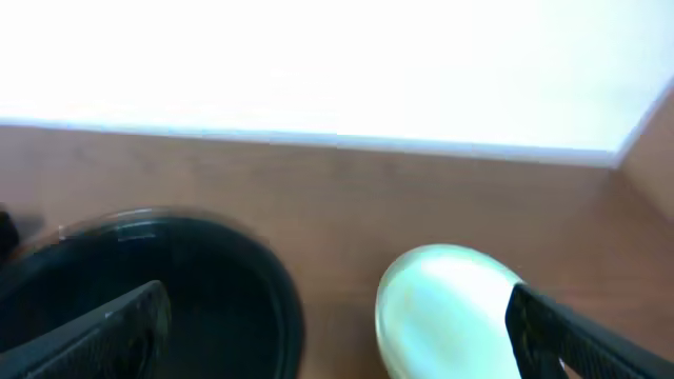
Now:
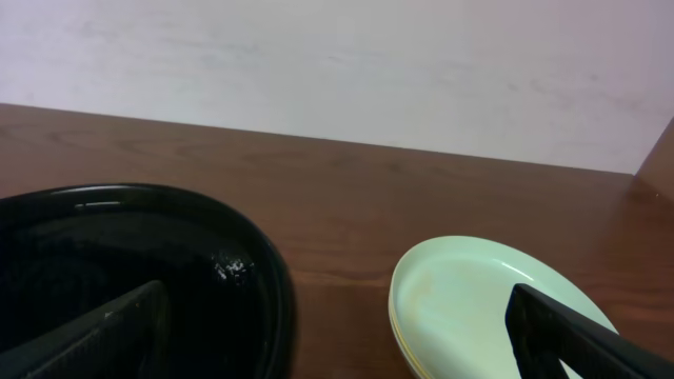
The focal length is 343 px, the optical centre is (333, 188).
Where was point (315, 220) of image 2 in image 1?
[317, 239]
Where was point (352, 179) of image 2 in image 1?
[350, 191]
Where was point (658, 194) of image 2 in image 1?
[634, 187]
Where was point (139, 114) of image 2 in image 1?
[155, 130]
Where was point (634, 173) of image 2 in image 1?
[615, 166]
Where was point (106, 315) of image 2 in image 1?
on the gripper
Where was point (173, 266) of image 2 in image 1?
[205, 293]
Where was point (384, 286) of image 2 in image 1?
[374, 301]
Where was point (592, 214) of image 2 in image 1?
[566, 215]
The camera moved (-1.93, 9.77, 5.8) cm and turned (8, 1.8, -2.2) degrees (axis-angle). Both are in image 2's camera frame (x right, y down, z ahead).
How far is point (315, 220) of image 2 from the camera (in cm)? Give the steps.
In image 1: (317, 239)
Lens distortion: small
With the camera's turn undone = (317, 239) rotated by (-8, -1.8, 2.2) degrees = (303, 289)
Disparity in y = 289 − 220 = 69 px
Pixels from centre = 289 − 188 = 101 px
Depth = (focal length × move down − pixels from centre × move ahead) ÷ disparity = (343 × 9.77 − 101 × 5.8) ÷ 69 = (3351.11 − 585.8) ÷ 69 = 2765.31 ÷ 69 = 40.1 cm
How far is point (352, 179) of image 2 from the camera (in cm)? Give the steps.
In image 1: (350, 191)
Lens distortion: small
With the camera's turn undone = (350, 191) rotated by (-8, -1.8, 2.2) degrees = (338, 240)
Disparity in y = 240 − 179 = 61 px
Pixels from centre = 240 − 188 = 52 px
Depth = (focal length × move down − pixels from centre × move ahead) ÷ disparity = (343 × 9.77 − 52 × 5.8) ÷ 61 = (3351.11 − 301.6) ÷ 61 = 3049.51 ÷ 61 = 50.0 cm
